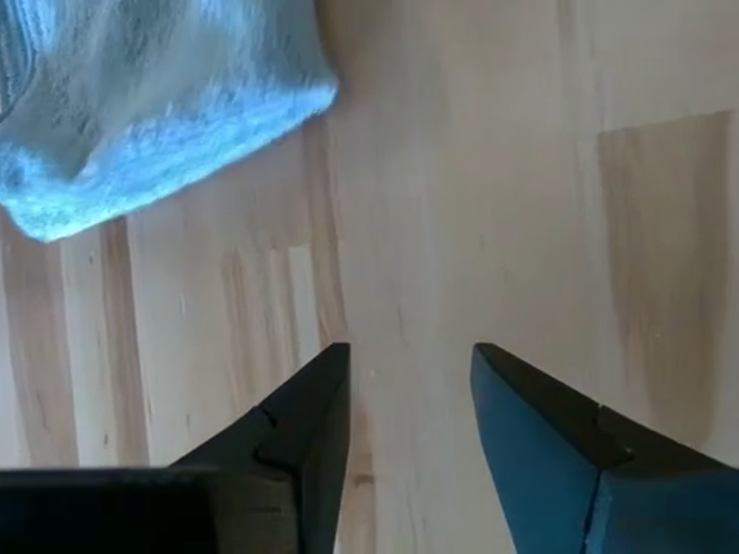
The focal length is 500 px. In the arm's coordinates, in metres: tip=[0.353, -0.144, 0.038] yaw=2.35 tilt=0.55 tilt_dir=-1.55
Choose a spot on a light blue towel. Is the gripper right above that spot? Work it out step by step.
Light blue towel: at (90, 160)
Spot straight below the gripper: (468, 346)
Offset right in the picture ~ -0.128 m
Offset up in the picture ~ 0.064 m
Picture right, in the arm's axes = (cos(yaw), sin(yaw)) = (cos(2.35), sin(2.35)) = (-0.703, 0.711)
Picture up, in the arm's axes = (-sin(yaw), cos(yaw)) = (-0.711, -0.703)
Move = offset right * picture right + offset up * picture up = -0.128 * (-0.703, 0.711) + 0.064 * (-0.711, -0.703) = (0.044, -0.136) m
Target = tip + move = (0.353, -0.144) + (0.044, -0.136) = (0.397, -0.280) m
Length of the move = sqrt(0.044**2 + (-0.136)**2) = 0.143 m
Lined up (within 0.02 m)? 0.143 >= 0.02, so no
